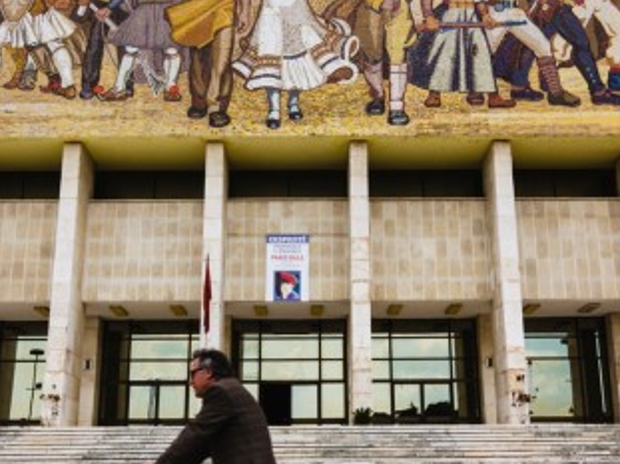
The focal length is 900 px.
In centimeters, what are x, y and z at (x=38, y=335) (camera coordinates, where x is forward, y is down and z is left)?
(2905, 338, 883)

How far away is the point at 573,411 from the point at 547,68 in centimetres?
1076

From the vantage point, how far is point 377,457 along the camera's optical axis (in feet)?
50.2

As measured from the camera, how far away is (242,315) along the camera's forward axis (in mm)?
28353

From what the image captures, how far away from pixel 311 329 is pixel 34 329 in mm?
9033

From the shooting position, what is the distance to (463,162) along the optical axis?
2801 centimetres

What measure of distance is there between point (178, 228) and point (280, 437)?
36.7 ft

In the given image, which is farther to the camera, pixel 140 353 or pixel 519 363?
pixel 140 353

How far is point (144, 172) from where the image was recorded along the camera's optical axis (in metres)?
28.7

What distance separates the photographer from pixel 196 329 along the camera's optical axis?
94.7 ft

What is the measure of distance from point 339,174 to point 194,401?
8.61m

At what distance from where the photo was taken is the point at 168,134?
84.2ft

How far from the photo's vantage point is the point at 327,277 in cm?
2625

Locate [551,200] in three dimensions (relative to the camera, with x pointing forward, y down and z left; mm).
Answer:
(26887, -953, -7208)

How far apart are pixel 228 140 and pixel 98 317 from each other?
7.33 metres

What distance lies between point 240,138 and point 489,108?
23.6ft

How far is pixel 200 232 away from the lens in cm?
2666

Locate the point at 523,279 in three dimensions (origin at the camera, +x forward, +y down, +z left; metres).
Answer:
(26.35, 1.40, -6.25)

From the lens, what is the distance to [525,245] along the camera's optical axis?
2652cm
